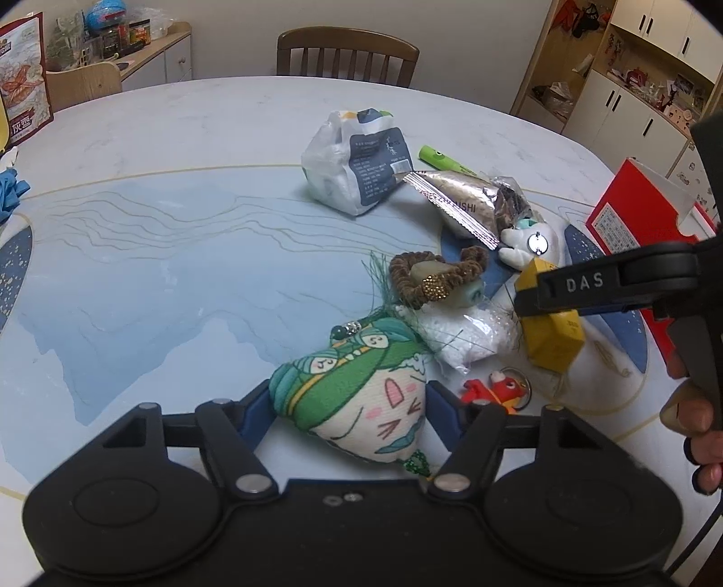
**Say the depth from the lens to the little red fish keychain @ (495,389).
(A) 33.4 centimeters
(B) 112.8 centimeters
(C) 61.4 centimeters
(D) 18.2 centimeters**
D

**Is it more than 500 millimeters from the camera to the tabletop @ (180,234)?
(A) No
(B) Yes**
A

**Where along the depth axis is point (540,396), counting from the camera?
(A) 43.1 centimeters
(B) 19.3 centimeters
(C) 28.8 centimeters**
B

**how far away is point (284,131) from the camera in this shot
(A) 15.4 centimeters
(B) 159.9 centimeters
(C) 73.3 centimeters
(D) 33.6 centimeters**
D

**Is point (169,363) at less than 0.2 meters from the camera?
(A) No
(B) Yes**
B

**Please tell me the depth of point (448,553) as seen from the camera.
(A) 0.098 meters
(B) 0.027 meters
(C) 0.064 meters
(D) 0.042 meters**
D

